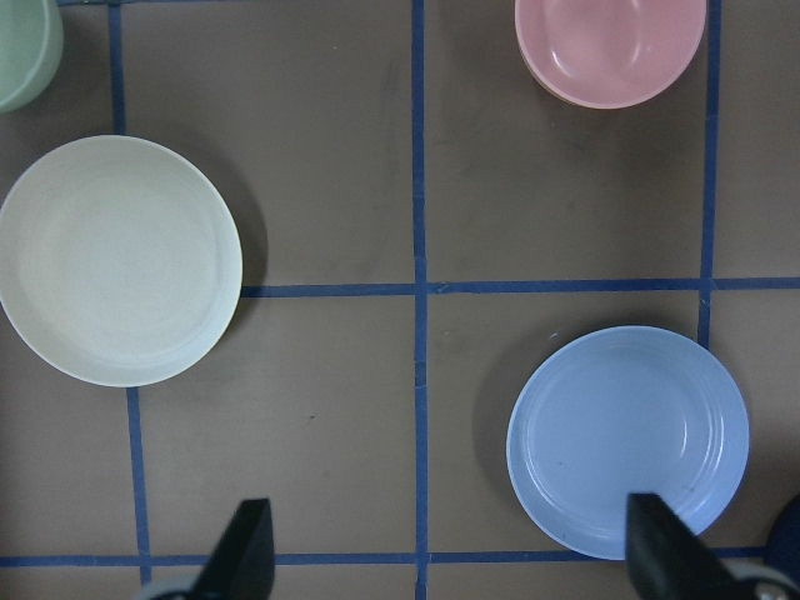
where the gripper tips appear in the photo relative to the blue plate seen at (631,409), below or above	below
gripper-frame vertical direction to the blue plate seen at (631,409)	down
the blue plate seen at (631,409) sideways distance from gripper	18.3 centimeters right
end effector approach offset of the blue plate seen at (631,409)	33.1 centimeters
